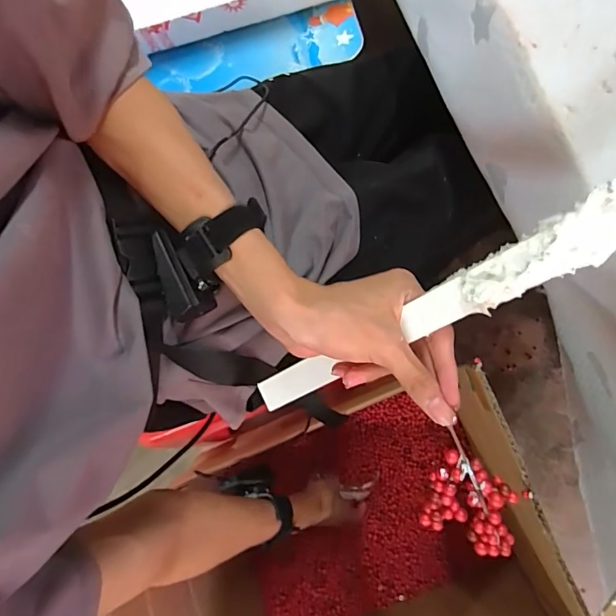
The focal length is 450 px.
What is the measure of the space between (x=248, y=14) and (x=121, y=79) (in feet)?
1.15

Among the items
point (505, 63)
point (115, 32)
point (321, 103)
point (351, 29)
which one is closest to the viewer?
point (115, 32)

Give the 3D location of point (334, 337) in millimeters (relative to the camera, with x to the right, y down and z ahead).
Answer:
(18, 18, 283)

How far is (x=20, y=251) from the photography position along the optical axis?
0.25 metres

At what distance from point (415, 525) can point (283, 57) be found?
758mm

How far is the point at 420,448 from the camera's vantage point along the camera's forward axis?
29.73 inches

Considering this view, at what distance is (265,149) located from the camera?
1.524ft

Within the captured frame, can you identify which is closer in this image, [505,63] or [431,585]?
[505,63]

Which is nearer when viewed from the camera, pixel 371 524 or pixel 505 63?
pixel 505 63

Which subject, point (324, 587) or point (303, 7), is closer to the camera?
point (303, 7)

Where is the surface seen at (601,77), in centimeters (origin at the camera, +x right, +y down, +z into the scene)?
(23.3, -18.2, 31.7)

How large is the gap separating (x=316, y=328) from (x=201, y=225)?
105 mm

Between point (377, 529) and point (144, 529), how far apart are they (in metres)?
0.52

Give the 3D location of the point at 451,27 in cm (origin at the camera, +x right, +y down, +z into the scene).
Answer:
(14.6, -28.6, 41.8)

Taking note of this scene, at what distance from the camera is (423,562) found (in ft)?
2.48

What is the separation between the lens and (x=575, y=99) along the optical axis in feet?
1.04

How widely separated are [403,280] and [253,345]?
0.16 meters

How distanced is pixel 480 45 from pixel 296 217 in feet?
0.77

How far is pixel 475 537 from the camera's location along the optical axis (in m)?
0.28

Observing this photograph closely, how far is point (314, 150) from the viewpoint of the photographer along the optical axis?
0.47 m

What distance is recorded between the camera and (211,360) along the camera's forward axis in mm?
373

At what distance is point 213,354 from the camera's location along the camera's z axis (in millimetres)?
373

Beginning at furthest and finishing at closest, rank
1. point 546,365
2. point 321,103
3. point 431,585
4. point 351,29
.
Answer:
point 546,365 > point 431,585 > point 351,29 > point 321,103
